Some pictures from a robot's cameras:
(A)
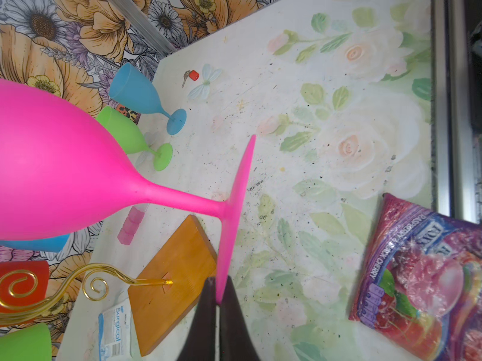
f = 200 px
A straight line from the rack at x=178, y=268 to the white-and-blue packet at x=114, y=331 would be 8.8 in long.
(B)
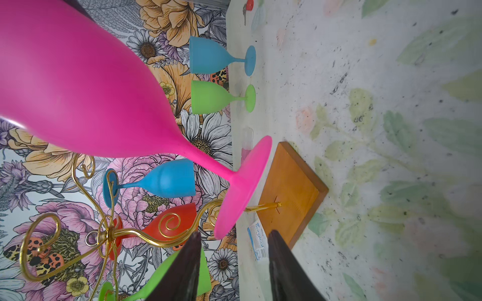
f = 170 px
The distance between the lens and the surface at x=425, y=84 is 5.9 in.
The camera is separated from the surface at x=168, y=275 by 2.6 in.
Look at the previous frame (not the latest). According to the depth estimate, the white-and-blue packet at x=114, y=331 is 16.4 in from the camera.
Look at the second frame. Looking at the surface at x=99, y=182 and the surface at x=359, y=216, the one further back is the surface at x=99, y=182.
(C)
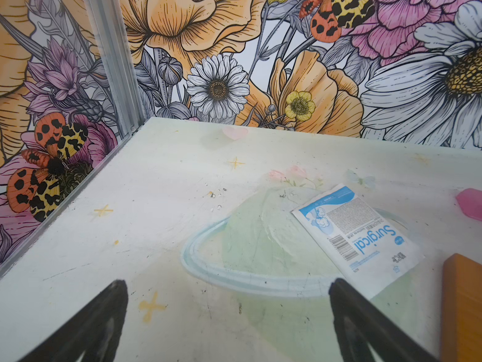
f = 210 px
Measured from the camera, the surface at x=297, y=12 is 13.2 in away.
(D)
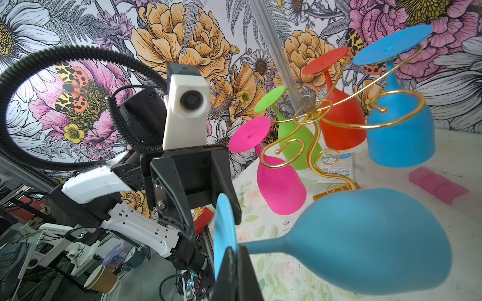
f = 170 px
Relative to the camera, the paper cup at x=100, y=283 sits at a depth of 26.8 in.
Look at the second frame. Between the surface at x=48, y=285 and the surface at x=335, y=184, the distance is 34.1 in.
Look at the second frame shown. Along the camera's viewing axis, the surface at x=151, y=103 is 4.6 in out.
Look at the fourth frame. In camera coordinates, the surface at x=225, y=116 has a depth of 31.1 in.
